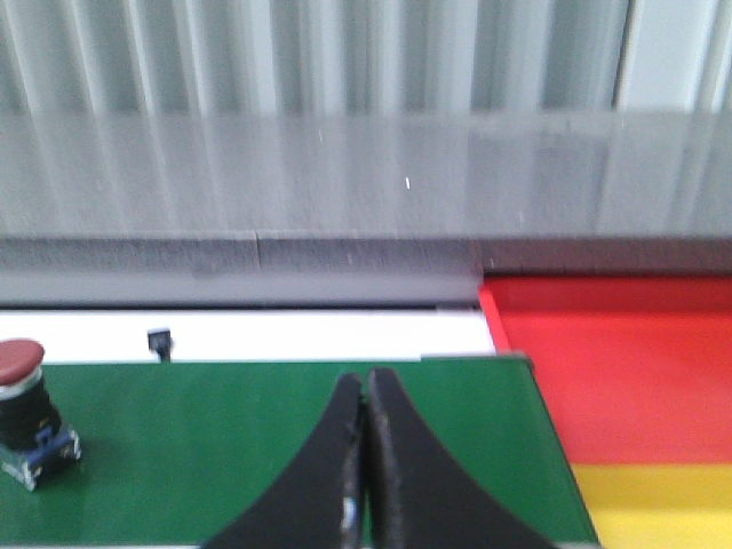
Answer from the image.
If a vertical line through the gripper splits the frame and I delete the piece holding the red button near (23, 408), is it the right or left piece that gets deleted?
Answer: Left.
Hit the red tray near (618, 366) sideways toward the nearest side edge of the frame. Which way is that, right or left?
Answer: Right.
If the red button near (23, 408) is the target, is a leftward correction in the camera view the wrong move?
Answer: No.
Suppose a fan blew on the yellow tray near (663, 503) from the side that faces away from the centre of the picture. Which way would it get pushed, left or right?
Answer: Left.
